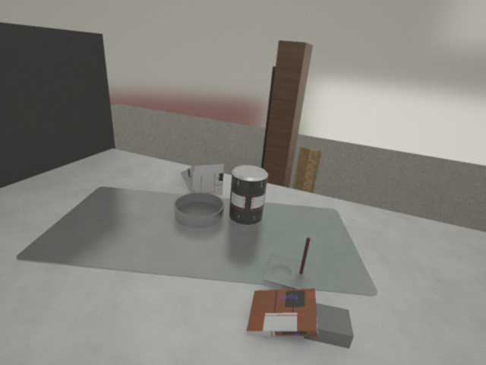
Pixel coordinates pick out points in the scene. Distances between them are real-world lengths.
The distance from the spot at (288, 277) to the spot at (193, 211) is 26.3 centimetres.
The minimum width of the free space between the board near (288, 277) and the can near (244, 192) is 10.3 centimetres.
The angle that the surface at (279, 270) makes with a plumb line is 89°.
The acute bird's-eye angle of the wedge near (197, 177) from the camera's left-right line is 68°.
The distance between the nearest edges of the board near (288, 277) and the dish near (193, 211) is 14.3 centimetres.
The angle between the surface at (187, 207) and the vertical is 89°.
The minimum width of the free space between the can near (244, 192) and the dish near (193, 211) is 1.1 centimetres.
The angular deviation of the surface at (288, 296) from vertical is 72°.
